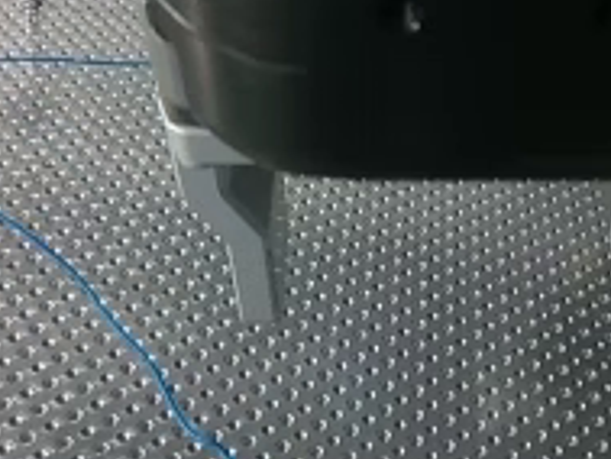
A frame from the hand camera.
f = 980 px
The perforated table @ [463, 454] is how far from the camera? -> 0.590 meters
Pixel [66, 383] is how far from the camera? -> 0.590 meters
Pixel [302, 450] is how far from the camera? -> 0.576 meters
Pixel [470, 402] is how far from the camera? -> 0.621 meters
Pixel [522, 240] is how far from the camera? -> 0.754 meters
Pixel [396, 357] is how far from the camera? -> 0.642 meters
